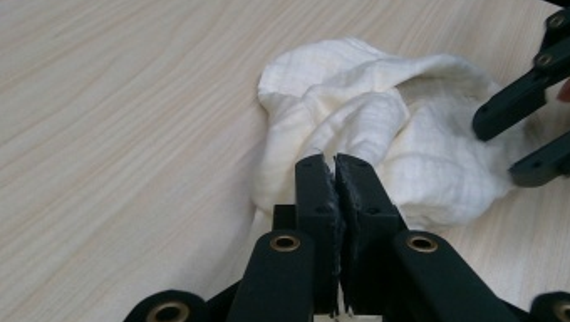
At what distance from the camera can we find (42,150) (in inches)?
7.82

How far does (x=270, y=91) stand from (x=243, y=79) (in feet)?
0.079

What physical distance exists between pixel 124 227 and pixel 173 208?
0.93 inches

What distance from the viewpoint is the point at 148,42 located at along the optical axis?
25.7 cm

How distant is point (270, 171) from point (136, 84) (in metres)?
0.120

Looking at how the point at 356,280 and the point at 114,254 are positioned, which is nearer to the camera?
the point at 356,280

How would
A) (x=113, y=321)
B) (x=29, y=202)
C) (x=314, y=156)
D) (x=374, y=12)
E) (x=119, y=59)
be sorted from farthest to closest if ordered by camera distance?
(x=374, y=12)
(x=119, y=59)
(x=29, y=202)
(x=113, y=321)
(x=314, y=156)

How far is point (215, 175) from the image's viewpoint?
7.75 inches

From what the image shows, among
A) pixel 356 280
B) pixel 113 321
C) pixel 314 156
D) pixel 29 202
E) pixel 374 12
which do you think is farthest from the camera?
pixel 374 12

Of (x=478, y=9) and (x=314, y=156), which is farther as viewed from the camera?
(x=478, y=9)

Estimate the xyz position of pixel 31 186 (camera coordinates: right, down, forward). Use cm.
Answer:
(-12.7, 1.3, 18.5)

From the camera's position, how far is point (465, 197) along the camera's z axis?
0.545ft

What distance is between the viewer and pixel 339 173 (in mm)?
98

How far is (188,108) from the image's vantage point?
0.224 metres

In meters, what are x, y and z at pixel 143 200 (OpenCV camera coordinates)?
(-0.071, 0.020, 0.185)

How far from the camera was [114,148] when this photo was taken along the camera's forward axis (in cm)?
20.3

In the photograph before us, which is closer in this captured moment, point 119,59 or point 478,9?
point 119,59

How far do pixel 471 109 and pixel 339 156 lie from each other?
0.149 metres

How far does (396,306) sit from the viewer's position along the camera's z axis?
73 millimetres

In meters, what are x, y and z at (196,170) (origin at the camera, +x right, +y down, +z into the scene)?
(-0.047, 0.005, 0.198)

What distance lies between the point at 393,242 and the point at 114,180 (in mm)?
162

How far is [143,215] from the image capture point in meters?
0.180

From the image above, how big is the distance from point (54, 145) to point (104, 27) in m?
0.106
